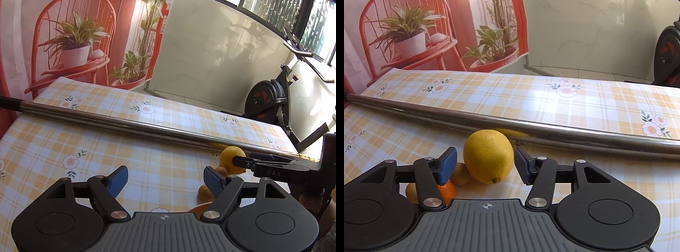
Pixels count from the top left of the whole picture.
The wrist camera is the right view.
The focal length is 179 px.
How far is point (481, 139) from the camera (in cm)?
18.6
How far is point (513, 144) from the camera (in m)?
0.236
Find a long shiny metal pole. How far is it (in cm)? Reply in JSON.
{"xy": [565, 130], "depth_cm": 19.9}
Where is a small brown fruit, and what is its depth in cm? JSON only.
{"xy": [459, 173], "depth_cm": 19.0}
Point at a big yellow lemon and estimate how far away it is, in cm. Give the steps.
Pixel: (488, 156)
Edges: (488, 129), (488, 184)
Apparent size = 184 − 129 = 55 px
True size ≈ 5.9 cm
Depth = focal length × true size / apparent size = 179 × 5.9 / 55 = 19.2 cm
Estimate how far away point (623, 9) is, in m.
0.777
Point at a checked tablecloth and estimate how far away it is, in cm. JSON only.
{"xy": [601, 103], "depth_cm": 25.7}
